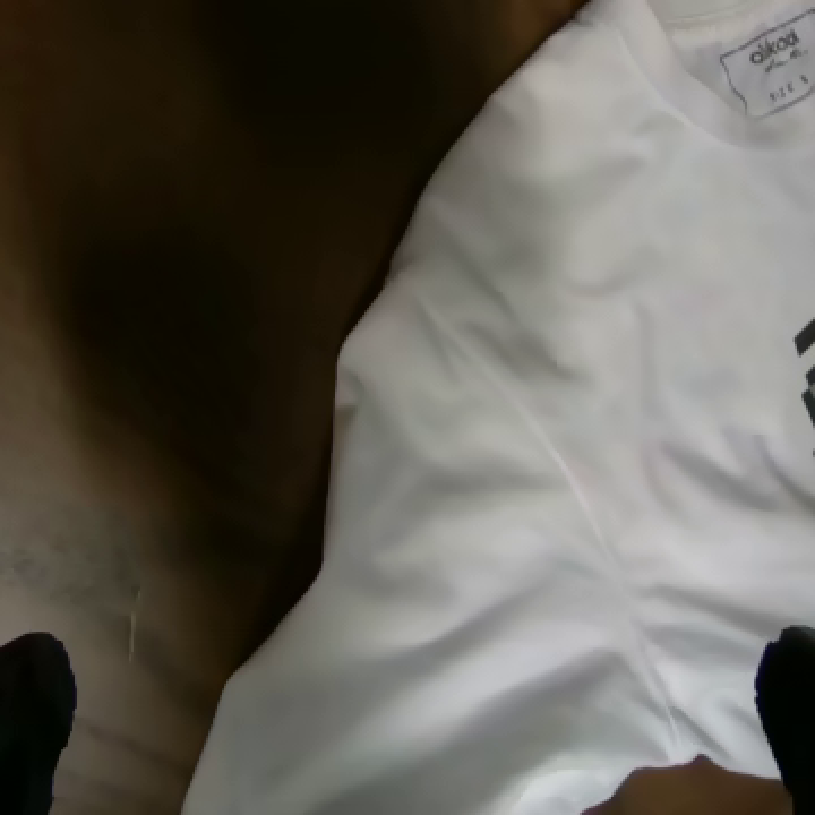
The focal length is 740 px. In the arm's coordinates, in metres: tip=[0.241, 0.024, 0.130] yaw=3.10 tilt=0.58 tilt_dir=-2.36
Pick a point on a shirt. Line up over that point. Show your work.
Shirt: pixel (707, 456)
Spot straight below the gripper: (226, 498)
Gap right in the picture ≈ 0.189 m
Gap up in the picture ≈ 0.008 m
Picture right, in the arm's axes = (cos(yaw), sin(yaw)) = (cos(3.10), sin(3.10)) = (-0.999, 0.042)
Picture up, in the arm's axes = (-sin(yaw), cos(yaw)) = (-0.042, -0.999)
Move = gap right * picture right + gap up * picture up = 0.189 * (-0.999, 0.042) + 0.008 * (-0.042, -0.999) = (-0.189, 0.000) m
Target = tip + move = (0.241, 0.024) + (-0.189, 0.000) = (0.052, 0.024) m
Length of the move = sqrt((-0.189)^2 + 0.000^2) = 0.189 m
Lined up before moving (within 0.02 m)? 0.189 >= 0.02, so no
